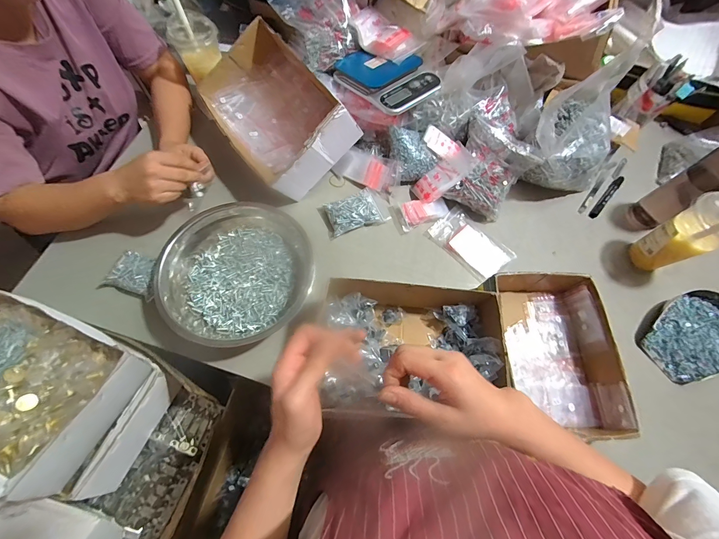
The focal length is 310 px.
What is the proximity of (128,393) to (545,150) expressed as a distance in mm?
807

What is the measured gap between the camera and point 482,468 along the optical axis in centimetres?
26.4

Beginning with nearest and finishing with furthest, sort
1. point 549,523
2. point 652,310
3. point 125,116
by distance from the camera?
point 549,523 < point 652,310 < point 125,116

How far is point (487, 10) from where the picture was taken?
22.37 inches

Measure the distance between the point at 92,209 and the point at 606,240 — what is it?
98.0 cm

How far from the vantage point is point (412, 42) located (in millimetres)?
617

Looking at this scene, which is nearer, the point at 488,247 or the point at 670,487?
the point at 670,487

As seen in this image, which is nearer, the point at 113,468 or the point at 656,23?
the point at 113,468

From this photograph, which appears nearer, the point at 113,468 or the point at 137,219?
the point at 113,468

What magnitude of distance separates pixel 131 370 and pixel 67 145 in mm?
463

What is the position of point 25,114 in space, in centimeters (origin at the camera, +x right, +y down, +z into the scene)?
(-56.8, -26.4, 53.1)

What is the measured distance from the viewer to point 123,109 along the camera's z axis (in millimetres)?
655

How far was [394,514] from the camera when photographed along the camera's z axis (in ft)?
0.752

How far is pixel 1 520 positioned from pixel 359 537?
534 millimetres

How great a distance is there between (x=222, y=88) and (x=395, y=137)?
38.1cm

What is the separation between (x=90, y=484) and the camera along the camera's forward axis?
17.73 inches

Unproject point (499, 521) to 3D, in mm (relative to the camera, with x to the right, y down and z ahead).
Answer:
(98, 175, 217)

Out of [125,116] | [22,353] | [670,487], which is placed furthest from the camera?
[125,116]

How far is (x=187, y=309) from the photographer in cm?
52.5

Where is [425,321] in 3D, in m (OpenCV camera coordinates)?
(0.117, 0.093, 0.556)

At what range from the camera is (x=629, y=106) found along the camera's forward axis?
0.694 m

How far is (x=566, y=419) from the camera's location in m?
0.491

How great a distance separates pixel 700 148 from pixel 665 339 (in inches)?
20.09
